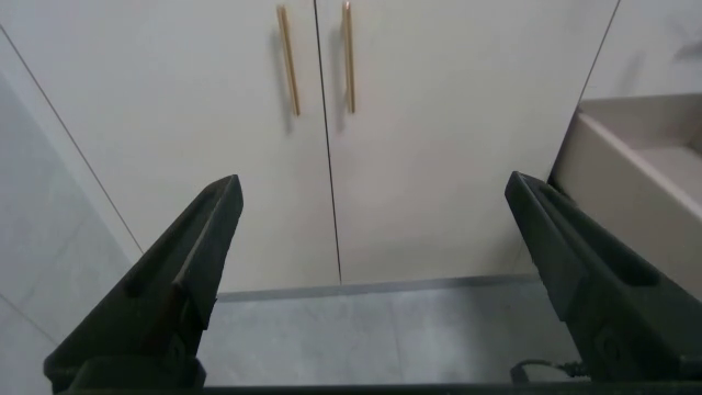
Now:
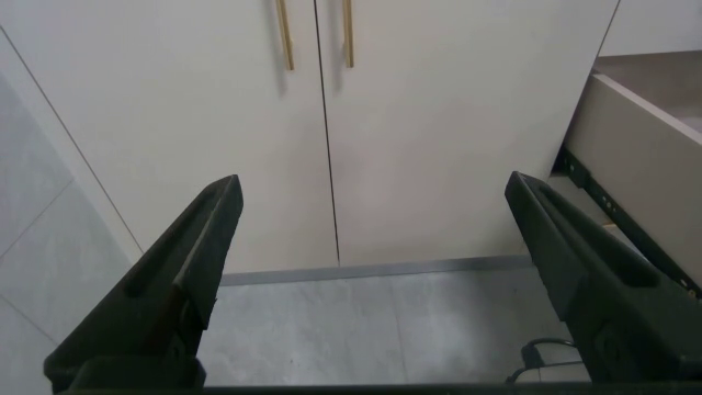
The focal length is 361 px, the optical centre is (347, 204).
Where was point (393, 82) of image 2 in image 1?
[391, 122]
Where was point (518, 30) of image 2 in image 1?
[507, 76]
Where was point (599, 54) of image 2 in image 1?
[584, 92]
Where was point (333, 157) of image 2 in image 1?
[336, 188]
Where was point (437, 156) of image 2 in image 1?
[433, 186]
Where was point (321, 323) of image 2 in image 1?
[324, 338]
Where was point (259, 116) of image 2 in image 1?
[267, 153]
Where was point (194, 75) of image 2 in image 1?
[207, 117]
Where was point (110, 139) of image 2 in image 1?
[127, 174]
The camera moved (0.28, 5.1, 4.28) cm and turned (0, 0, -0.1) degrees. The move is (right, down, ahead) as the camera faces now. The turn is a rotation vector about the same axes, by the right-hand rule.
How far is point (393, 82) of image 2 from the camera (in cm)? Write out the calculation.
In image 1: (391, 122)
Lens distortion: small
Without the rotation = (391, 122) rotated by (0, 0, 0.1) degrees = (391, 122)
Parallax in y = 122 - 82 = 40 px
Pixels from centre = 122 - 204 = -82 px
Depth = (focal length × move down - pixels from centre × move ahead) / parallax = (361 × 5.1 - (-82) × 4.28) / 40 = (1841.1 - (-350.96)) / 40 = 2192.06 / 40 = 54.8 cm
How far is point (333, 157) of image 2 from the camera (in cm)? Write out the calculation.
In image 1: (336, 188)
Lens distortion: small
Without the rotation = (336, 188) rotated by (0, 0, 0.1) degrees = (336, 188)
Parallax in y = 188 - 157 = 31 px
Pixels from centre = 188 - 204 = -16 px
Depth = (focal length × move down - pixels from centre × move ahead) / parallax = (361 × 5.1 - (-16) × 4.28) / 31 = (1841.1 - (-68.48)) / 31 = 1909.58 / 31 = 61.6 cm
